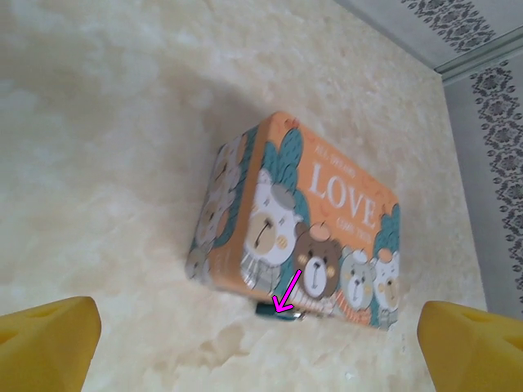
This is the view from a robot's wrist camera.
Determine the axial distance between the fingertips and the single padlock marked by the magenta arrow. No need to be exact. In the pointing direction, the distance still to close between the jaws and the single padlock marked by the magenta arrow is 12 cm.
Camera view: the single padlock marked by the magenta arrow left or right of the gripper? Relative to the end effector, the single padlock marked by the magenta arrow falls on the right.
